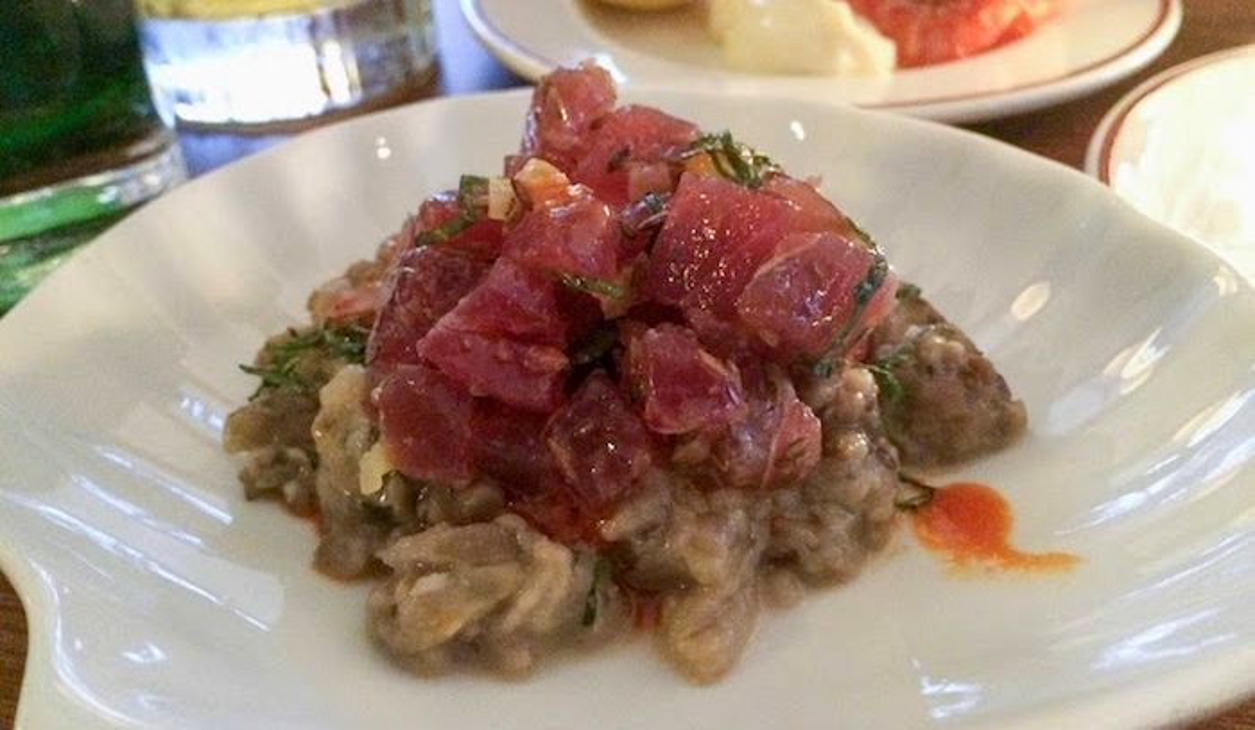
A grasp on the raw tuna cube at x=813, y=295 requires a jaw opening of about 2.0 cm.
